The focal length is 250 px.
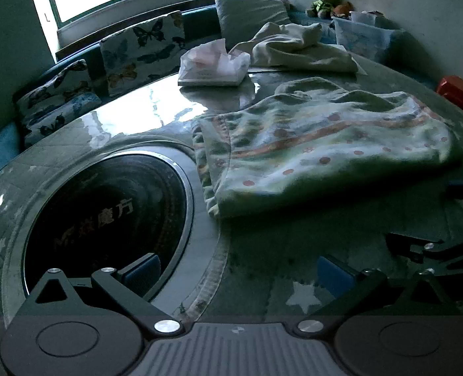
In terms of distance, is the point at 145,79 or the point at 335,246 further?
the point at 145,79

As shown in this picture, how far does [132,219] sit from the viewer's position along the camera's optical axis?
234 millimetres

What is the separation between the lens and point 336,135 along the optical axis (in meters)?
0.228

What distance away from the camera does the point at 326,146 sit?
218mm

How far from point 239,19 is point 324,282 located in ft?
6.243

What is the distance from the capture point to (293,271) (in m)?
0.168

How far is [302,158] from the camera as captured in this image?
0.211 meters

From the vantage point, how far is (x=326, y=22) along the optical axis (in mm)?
1379

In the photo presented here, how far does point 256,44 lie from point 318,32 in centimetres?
13.5

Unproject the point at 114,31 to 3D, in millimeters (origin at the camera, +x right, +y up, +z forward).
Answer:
(-967, 1292, 1557)

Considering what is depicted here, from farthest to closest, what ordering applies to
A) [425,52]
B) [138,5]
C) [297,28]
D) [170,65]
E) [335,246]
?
[138,5], [170,65], [425,52], [297,28], [335,246]

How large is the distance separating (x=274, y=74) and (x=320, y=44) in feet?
0.487

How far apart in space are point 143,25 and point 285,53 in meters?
1.428

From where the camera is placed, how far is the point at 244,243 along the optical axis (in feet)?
0.627

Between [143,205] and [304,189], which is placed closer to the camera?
[304,189]

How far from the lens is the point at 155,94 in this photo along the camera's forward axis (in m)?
0.434

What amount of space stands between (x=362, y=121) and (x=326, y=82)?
0.403 ft

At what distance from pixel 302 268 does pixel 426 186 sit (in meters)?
0.164

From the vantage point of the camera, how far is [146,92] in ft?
1.488

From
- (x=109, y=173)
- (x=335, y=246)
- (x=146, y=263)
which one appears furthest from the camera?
(x=109, y=173)

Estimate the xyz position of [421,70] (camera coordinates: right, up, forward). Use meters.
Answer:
(1.179, 0.756, 1.059)

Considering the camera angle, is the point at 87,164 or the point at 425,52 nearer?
the point at 87,164

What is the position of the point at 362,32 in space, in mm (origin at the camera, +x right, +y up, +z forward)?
(774, 946, 1101)
